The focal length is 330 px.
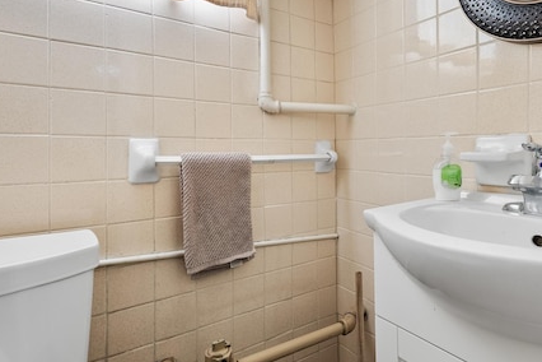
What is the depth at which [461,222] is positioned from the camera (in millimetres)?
693

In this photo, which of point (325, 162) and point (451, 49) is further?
point (325, 162)

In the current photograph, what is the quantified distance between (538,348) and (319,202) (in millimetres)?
860

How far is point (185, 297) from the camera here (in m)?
1.04

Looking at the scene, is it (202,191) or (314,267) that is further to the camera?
(314,267)

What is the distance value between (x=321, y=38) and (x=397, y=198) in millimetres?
672

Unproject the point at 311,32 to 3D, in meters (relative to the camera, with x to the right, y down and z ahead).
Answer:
(0.16, -0.57, 1.19)

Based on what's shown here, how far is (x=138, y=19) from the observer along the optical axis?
0.94 metres

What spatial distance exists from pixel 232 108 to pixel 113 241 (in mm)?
505

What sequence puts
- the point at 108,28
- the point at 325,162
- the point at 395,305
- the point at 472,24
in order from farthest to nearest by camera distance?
the point at 325,162 → the point at 108,28 → the point at 472,24 → the point at 395,305

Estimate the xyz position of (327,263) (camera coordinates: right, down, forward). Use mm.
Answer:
(228, 312, 1282)

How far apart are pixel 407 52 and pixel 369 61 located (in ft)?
0.53

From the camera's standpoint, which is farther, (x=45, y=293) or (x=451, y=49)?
(x=451, y=49)

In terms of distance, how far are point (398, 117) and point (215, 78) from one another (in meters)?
0.60

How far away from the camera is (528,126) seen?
2.24 feet

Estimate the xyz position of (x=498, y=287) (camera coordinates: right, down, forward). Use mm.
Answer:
(285, 132, 390)

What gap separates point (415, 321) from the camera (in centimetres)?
59

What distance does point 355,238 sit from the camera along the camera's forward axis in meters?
1.20

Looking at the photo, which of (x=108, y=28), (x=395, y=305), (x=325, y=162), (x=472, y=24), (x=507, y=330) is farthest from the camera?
(x=325, y=162)

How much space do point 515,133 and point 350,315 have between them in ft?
2.60

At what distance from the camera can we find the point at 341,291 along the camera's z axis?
1292 mm

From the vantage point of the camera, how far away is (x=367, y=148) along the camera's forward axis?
113 cm

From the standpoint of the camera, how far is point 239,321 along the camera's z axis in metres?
1.12
